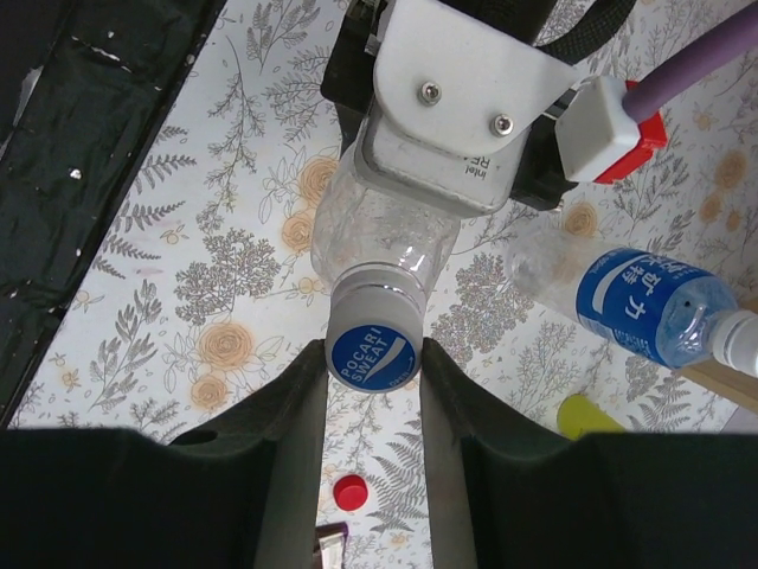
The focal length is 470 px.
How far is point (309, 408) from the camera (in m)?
0.11
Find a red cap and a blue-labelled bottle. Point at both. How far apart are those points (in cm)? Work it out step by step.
Red cap: pixel (351, 491), depth ~ 42.6 cm
Blue-labelled bottle: pixel (656, 305), depth ~ 26.9 cm
Gap across the image ~ 25.7 cm
Depth gap = 42.6 - 26.9 = 15.7 cm
Distance = sqrt(gap across the image**2 + depth gap**2) = sqrt(25.7**2 + 15.7**2) = 30.1 cm
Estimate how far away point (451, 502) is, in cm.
8.6
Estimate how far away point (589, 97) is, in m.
0.10
